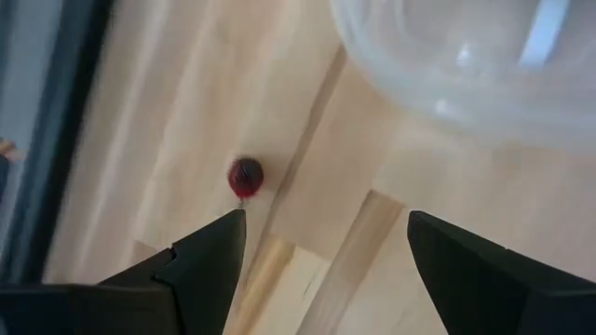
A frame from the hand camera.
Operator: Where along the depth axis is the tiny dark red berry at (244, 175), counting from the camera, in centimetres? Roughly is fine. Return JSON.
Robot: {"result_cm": 21}
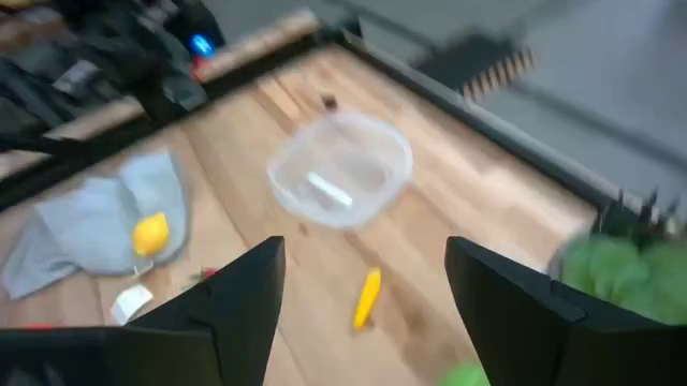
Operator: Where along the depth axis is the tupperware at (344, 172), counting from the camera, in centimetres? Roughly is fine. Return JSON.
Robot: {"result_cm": 50}
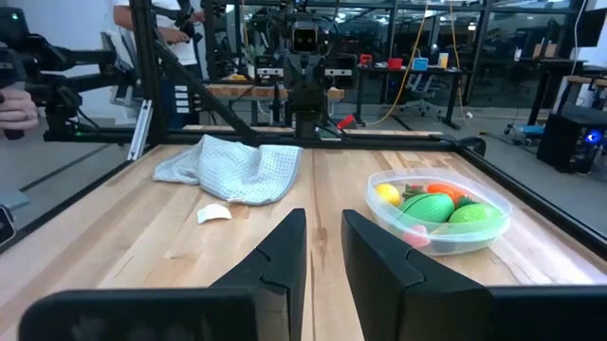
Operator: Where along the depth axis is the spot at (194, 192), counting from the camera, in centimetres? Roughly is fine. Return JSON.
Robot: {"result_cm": 52}
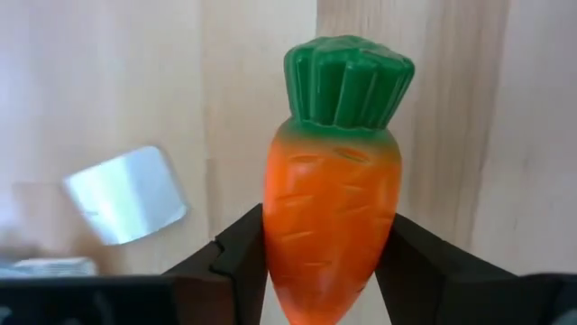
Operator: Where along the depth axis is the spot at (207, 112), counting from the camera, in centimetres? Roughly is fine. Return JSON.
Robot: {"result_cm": 16}
